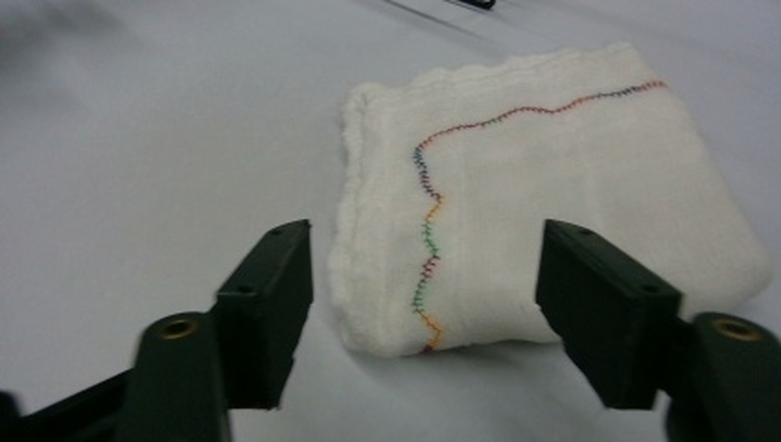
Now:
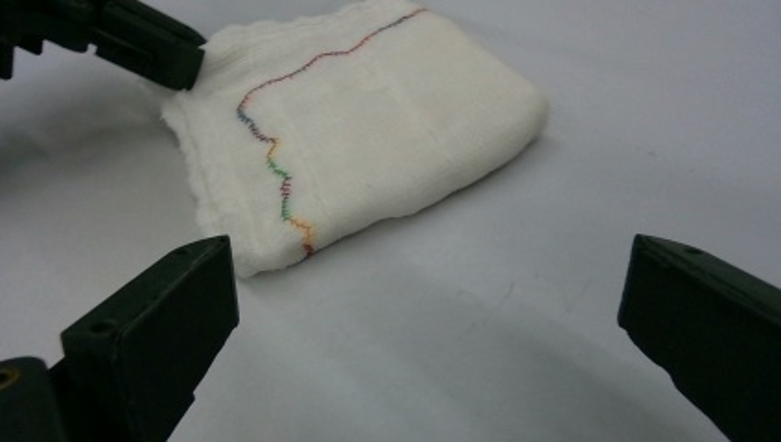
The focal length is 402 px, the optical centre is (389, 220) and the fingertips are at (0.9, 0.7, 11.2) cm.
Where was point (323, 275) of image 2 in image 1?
[430, 376]
